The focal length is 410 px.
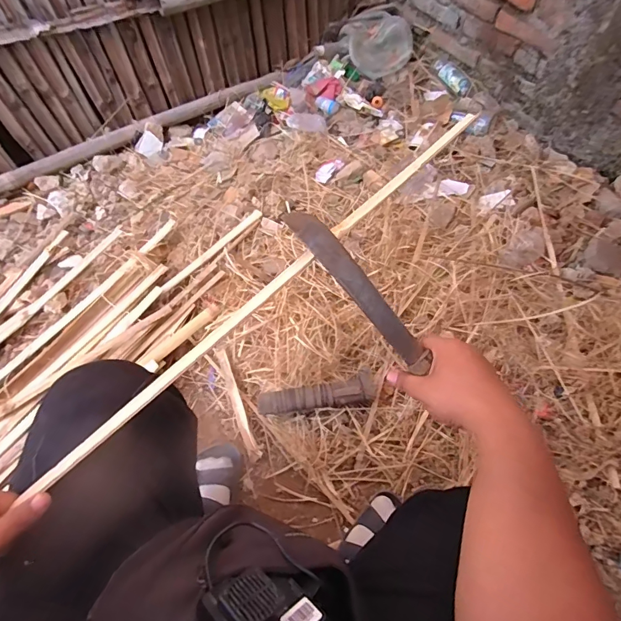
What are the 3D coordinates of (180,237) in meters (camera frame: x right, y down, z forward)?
(-0.338, -0.191, 1.064)

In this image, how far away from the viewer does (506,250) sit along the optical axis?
95.8cm

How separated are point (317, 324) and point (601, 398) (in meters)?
0.570

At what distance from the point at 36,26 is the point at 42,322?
69.6cm

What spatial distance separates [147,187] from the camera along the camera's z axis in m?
1.163

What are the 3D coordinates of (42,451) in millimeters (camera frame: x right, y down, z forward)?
(-277, 146, 423)

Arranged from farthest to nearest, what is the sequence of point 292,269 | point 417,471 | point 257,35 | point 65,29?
point 257,35
point 65,29
point 417,471
point 292,269

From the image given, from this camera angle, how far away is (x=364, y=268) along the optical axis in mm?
946

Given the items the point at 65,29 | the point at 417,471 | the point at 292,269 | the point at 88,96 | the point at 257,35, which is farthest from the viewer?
the point at 257,35

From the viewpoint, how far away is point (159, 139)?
120.1 cm

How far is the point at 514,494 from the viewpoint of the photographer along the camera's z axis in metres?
0.328

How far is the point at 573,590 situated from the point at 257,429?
626mm

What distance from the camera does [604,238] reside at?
95.6 centimetres

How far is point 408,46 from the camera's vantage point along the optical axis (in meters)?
1.342

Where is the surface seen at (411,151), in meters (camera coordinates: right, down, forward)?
(0.282, -0.444, 1.138)

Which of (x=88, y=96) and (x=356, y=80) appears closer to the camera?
(x=88, y=96)

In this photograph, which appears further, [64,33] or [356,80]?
[356,80]

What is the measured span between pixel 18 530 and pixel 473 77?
1.516m

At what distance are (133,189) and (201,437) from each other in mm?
738

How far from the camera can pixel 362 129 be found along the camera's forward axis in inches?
49.19

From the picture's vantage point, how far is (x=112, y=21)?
103.8 centimetres

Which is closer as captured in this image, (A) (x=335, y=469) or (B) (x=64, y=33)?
(A) (x=335, y=469)

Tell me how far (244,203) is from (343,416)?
63.3 cm
